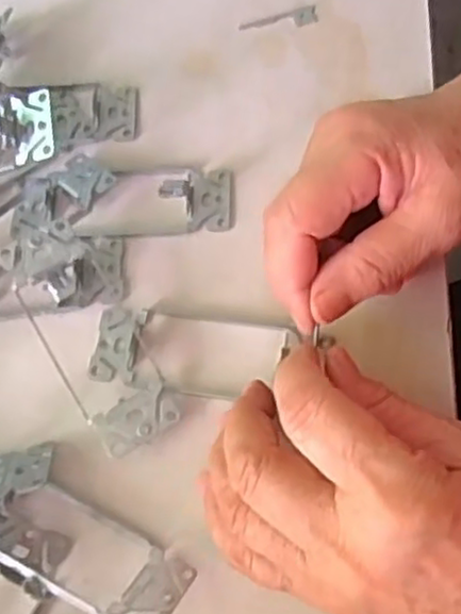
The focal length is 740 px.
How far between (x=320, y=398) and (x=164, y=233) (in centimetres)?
14.2

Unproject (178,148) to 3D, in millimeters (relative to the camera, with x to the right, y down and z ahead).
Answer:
(-26, -82, 380)

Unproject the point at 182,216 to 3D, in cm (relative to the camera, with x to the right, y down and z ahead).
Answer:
(-2.2, -4.5, 36.5)

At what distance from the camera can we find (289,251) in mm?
287

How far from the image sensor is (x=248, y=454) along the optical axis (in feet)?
0.878

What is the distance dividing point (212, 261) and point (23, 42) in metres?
0.170

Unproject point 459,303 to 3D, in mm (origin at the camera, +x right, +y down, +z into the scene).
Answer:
(134, -2, 421)

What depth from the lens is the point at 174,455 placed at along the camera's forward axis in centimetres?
33.3

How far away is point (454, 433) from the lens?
0.270 metres

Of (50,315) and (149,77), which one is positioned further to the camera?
(149,77)

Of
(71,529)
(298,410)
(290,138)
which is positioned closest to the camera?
(298,410)

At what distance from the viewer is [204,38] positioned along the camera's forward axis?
1.301 ft

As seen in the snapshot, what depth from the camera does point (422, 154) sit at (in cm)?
28.5

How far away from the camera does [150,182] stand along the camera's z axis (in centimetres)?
37.5

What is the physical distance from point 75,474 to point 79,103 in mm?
188

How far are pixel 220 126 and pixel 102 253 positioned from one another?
89 mm

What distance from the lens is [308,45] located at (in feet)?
1.277

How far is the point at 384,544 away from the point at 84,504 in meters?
0.142

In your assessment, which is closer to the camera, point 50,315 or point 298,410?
point 298,410

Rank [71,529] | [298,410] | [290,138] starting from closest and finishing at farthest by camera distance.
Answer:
[298,410]
[71,529]
[290,138]

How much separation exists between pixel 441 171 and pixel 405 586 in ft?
0.504

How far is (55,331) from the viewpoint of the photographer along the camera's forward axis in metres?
0.357

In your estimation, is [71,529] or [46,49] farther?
[46,49]
